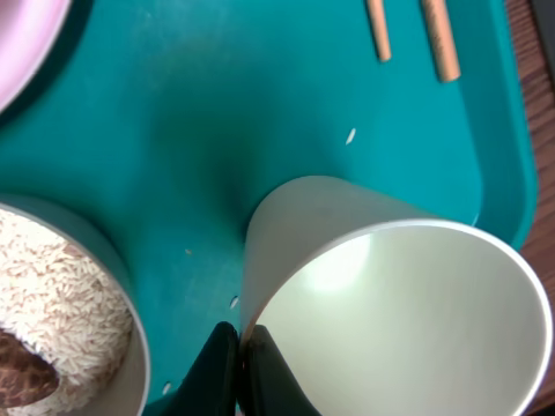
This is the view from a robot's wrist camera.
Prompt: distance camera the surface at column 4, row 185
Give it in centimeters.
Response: 14.1 cm or so.

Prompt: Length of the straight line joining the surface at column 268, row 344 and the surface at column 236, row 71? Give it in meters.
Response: I get 0.111 m.

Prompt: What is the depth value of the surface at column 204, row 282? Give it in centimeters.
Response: Its depth is about 17.1 cm.

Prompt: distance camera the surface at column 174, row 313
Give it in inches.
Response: Around 6.8 in.

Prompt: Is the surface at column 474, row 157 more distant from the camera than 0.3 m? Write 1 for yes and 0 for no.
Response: 0

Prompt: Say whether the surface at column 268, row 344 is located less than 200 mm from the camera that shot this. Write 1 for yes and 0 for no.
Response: 1

